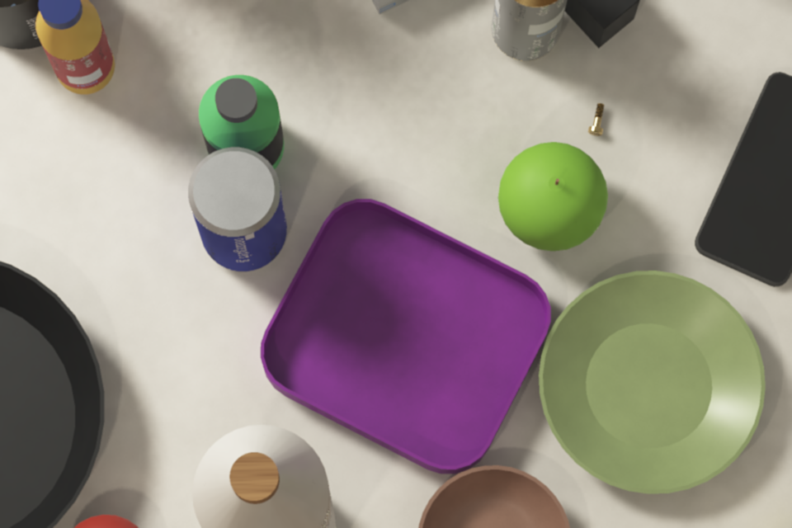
Give me the depth of the can at (238,209). Report lengths in metres. A rough figure will do.
1.6 metres
the depth at the phone at (756,194)? Report lengths in metres. A rough figure will do.
1.8 metres
If you measured straight from the bottle at (242,117) to the phone at (756,194) with a ruler, what would you get? Report lengths in metres. A rough figure will do.
0.4 metres
From pixel (495,299), how far is the can at (238,209)? Report lengths in metres. A rough figure will do.
0.2 metres
What is the depth value of the bolt at (597,121)? Report lengths in metres. A rough figure will do.
1.8 metres
Estimate, in the real 3D scene, the distance from the bolt at (597,121) to pixel (713,154). Report lengths in metres. A rough figure will do.
0.1 metres
Compute the depth of pixel (505,209) in camera coordinates. Report lengths in metres. A rough figure will do.
1.7 metres
So how far away from us is pixel (582,365) in this picture? Report lengths in metres. A rough figure will do.
1.7 metres
